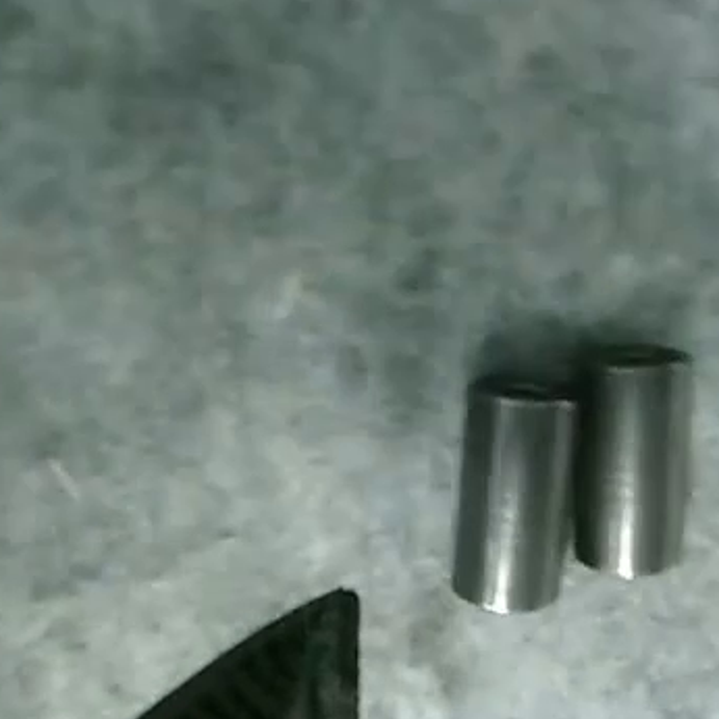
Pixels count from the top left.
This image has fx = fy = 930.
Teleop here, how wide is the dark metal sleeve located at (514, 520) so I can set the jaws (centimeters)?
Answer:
around 1.7 centimetres
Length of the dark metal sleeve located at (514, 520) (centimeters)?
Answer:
around 3.6 centimetres
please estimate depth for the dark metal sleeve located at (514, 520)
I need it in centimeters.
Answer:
around 14.3 centimetres
